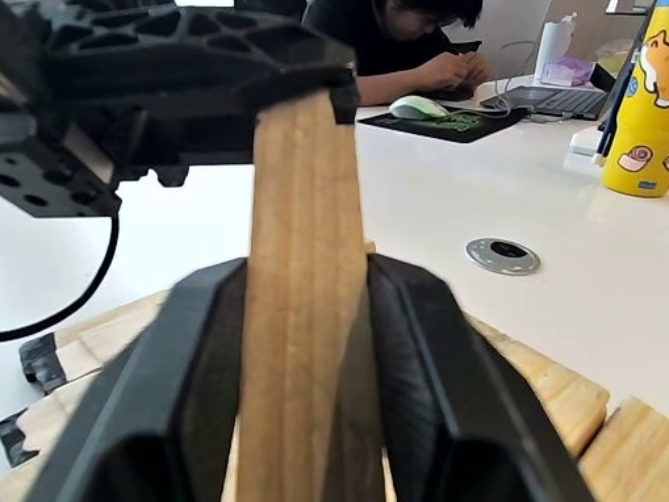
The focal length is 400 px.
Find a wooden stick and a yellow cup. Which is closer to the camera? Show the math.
Wooden stick: pixel (309, 471), depth ≈ 7.4 cm
Yellow cup: pixel (663, 116), depth ≈ 41.9 cm
Depths: 7.4 < 41.9
Closer: wooden stick
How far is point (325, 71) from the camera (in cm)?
10.5
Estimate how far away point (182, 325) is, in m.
0.067
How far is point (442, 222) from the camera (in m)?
0.403
